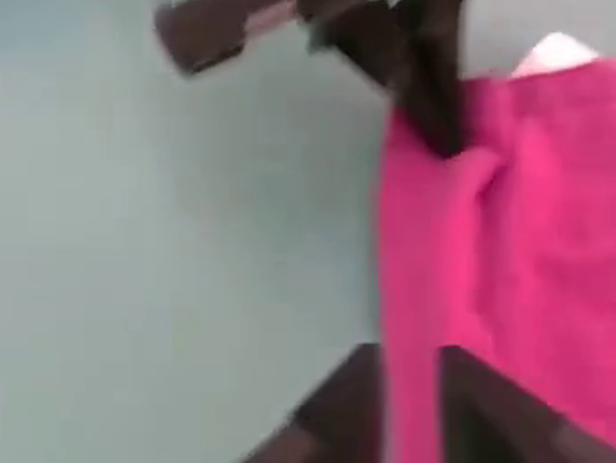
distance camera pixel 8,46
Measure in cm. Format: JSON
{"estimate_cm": 40.9}
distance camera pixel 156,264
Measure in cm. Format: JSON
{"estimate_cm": 26.3}
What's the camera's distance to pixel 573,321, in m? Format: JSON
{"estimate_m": 0.219}
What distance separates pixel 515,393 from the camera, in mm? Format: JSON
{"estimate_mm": 79}
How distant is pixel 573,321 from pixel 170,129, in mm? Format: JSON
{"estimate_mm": 225}
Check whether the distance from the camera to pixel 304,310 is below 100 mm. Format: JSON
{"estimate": false}
